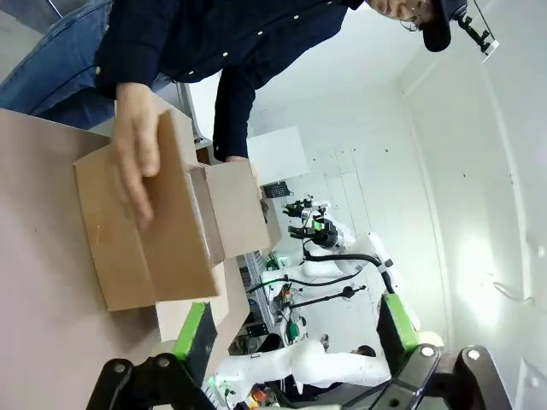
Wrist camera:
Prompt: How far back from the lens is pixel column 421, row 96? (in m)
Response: 2.73 metres

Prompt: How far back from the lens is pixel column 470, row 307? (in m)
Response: 2.72 metres

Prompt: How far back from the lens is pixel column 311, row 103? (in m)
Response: 3.14 metres

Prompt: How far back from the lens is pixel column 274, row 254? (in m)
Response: 2.74 metres

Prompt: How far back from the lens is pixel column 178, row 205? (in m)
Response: 0.38 metres

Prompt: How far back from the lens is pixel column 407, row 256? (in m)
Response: 3.11 metres

